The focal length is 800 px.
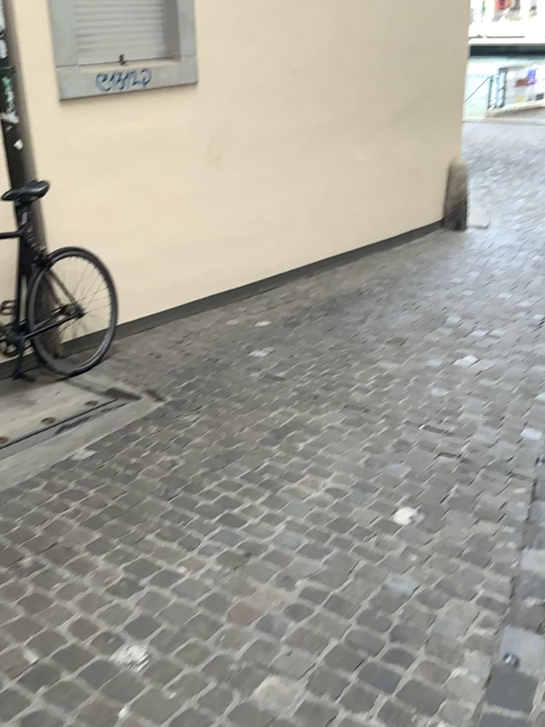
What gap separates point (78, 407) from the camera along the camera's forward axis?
3.89m

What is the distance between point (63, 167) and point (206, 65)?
4.17 feet

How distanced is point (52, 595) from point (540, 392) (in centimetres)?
280

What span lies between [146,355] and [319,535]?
211 cm

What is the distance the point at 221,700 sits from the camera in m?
2.00

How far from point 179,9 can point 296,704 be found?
407 centimetres

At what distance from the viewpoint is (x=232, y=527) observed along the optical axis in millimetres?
2821

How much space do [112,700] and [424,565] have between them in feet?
3.67

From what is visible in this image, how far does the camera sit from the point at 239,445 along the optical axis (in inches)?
137

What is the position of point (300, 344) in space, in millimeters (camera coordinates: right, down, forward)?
(167, -117, 4801)

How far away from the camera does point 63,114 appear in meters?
4.16

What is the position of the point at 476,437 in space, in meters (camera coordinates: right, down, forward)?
(0.92, 0.34, 3.64)

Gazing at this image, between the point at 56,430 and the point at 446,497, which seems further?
the point at 56,430

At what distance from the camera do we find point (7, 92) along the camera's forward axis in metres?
3.86

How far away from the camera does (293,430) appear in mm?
3654

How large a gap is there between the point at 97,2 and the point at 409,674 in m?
3.70

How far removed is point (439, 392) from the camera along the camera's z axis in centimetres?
416

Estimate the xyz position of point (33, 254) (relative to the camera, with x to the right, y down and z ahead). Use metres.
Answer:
(-1.19, -0.55, 3.93)

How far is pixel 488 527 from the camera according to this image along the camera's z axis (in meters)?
2.87
